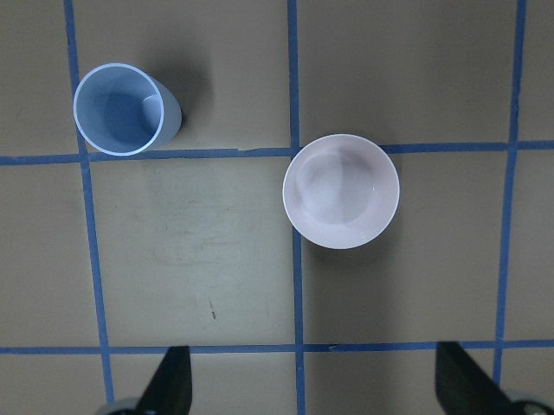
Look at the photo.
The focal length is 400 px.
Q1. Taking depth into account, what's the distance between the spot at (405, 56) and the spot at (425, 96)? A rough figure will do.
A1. 48 mm

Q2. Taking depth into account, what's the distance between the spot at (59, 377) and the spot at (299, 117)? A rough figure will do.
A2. 440 mm

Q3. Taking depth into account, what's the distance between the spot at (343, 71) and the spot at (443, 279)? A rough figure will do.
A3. 266 mm

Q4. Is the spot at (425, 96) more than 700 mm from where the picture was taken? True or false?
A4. false

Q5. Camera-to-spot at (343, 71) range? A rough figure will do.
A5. 434 mm

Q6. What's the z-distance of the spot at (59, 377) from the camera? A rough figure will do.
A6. 506 mm

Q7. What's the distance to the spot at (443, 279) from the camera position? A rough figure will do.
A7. 472 mm

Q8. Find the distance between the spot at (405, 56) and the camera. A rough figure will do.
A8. 430 mm

